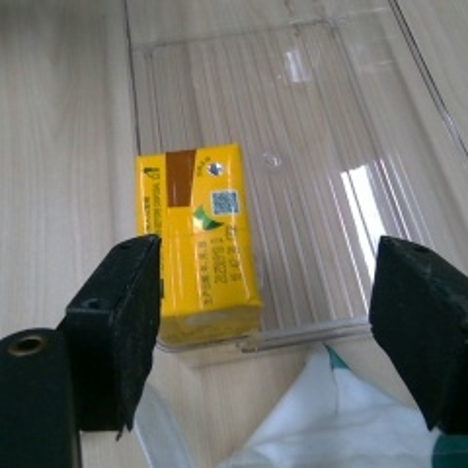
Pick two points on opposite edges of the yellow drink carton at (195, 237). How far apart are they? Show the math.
True size: about 7.3 cm
Opposite edges: (184, 151), (209, 342)
Size in the image = sqrt((209 - 184)^2 + (342 - 151)^2) = 193 px
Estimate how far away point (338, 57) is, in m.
0.327
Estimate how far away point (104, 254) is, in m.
0.268
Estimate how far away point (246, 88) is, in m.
0.318
